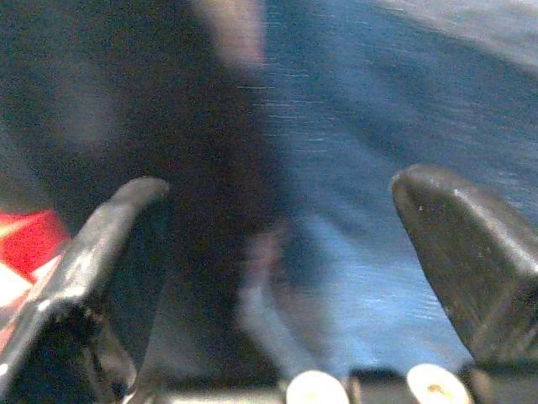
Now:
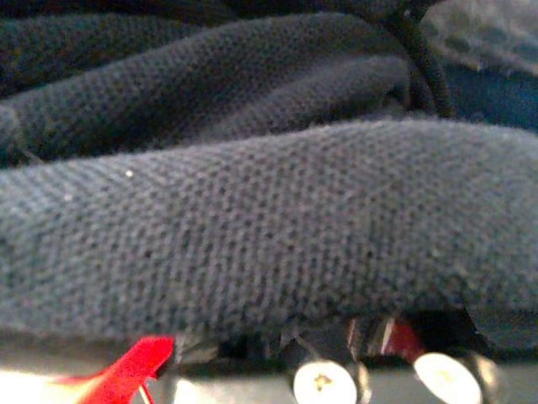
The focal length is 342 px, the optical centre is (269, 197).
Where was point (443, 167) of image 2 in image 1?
out of view
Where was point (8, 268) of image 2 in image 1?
out of view
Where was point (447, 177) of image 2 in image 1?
out of view
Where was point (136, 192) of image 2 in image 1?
out of view
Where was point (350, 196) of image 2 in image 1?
out of view
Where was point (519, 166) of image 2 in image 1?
out of view
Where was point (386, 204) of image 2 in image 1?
out of view
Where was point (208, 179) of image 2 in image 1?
out of view
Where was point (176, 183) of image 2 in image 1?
out of view
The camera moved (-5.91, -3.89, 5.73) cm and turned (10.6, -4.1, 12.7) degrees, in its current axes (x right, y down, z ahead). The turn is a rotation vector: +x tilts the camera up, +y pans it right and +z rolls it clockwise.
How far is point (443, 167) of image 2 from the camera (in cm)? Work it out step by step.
In image 1: out of view, so can't triangulate
Estimated depth ≈ 7.0 cm
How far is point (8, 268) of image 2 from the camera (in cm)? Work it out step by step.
In image 1: out of view, so can't triangulate
Estimated depth ≈ 5.8 cm
